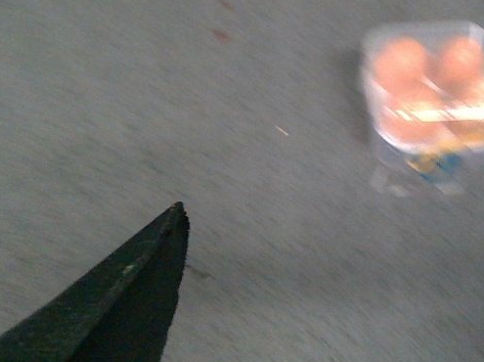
Query: In which direction and by how much should the end effector translate sideways to align with the egg @ (401, 62)?
Result: Right by 6.2 centimeters
Query: Robot, how far forward along the gripper's axis is the egg @ (401, 62) from your fingertips?
Result: 20.6 centimeters
